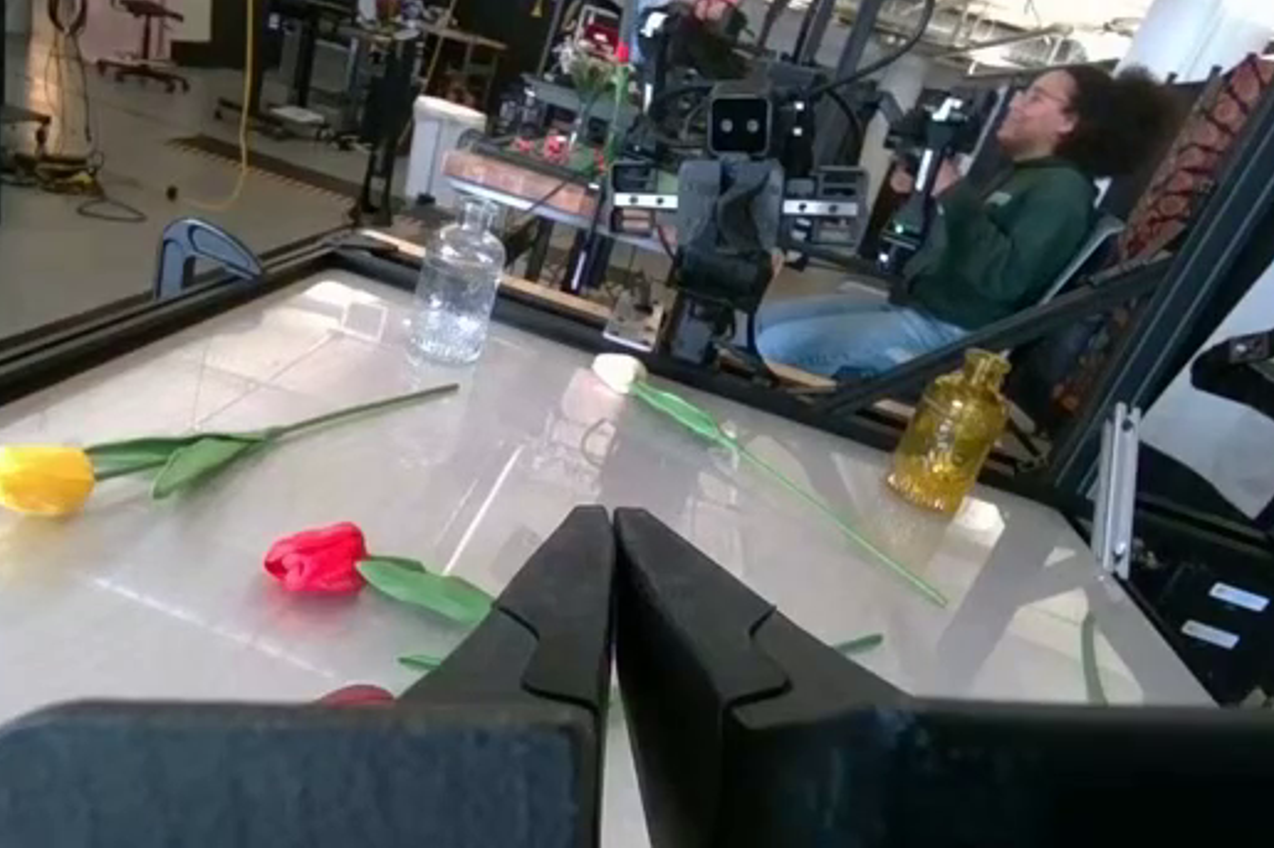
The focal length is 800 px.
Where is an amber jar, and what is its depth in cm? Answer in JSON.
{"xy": [961, 419], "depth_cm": 63.0}
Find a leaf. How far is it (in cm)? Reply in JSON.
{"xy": [206, 453], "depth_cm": 42.8}
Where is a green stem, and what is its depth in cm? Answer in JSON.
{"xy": [448, 389], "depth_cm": 61.1}
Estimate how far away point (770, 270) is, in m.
0.713
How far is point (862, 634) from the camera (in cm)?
45.4
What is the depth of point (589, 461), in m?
0.564
